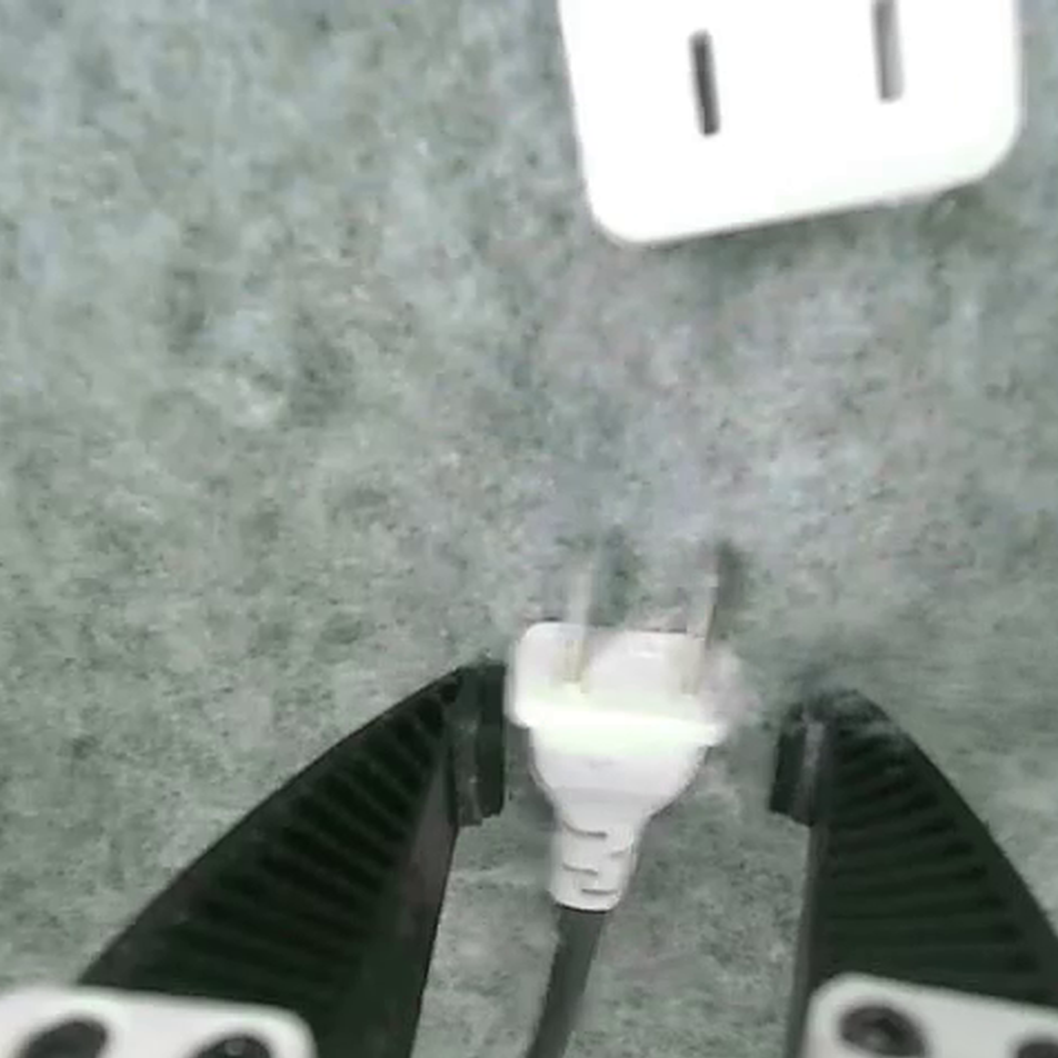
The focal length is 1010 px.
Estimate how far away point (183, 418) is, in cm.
11.7
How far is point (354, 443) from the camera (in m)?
0.12
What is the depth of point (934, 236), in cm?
10.9
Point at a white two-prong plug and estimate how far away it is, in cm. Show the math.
Pixel: (623, 710)
Edges: (530, 740), (723, 740)
Size in the image = 723 - 530 = 193 px
Actual size ~ 2.4 cm
Distance from the camera = focal length * actual size / size in the image = 1010 * 2.4 / 193 = 12.6 cm
